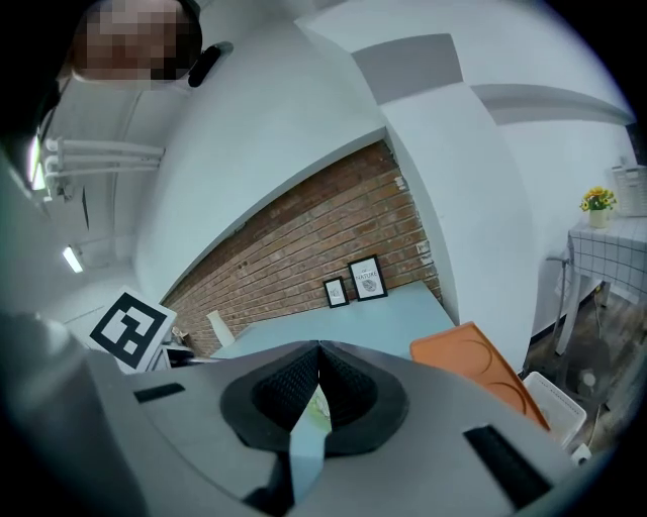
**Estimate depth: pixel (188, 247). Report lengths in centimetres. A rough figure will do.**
104 cm

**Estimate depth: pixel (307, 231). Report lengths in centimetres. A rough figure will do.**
80 cm

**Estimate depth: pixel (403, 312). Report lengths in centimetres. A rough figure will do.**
50 cm

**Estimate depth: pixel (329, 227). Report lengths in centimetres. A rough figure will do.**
76 cm

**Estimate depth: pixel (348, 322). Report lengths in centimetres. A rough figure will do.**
61 cm

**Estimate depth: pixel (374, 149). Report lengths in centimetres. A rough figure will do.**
59 cm

